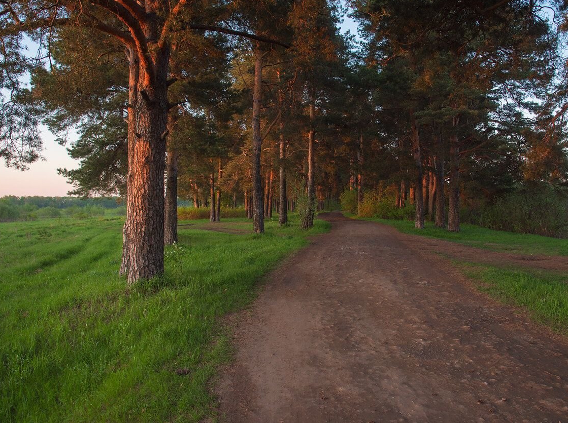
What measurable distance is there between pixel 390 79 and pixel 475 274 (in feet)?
40.8

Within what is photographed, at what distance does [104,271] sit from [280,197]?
14.2 m

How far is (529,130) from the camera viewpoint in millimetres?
8538

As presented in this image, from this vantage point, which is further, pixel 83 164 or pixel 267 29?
pixel 83 164

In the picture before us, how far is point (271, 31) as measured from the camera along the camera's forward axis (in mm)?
9293

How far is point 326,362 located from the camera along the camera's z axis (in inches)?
147

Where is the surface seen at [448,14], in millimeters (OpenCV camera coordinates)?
(3446, -4115, 7353)

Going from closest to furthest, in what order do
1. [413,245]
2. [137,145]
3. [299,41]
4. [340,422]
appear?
[340,422]
[137,145]
[299,41]
[413,245]

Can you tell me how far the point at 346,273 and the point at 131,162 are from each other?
17.3ft

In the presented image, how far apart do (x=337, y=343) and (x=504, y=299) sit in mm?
3570

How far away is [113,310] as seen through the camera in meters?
5.44

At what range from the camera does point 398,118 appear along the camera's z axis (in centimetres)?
2173

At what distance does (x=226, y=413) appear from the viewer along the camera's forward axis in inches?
113

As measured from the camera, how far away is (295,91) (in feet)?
61.1

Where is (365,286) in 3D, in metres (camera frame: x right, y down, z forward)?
(1.61, 1.49, 6.96)

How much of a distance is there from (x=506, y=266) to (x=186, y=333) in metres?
8.28

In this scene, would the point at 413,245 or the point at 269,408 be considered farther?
the point at 413,245

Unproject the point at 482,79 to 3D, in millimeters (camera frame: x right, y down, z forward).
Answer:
(4881, -3237, 8635)

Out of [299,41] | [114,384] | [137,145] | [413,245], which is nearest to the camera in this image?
[114,384]

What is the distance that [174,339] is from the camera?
171 inches

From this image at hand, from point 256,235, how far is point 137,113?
9347mm

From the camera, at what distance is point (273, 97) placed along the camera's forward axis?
19.1m

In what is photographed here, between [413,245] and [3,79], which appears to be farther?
[413,245]
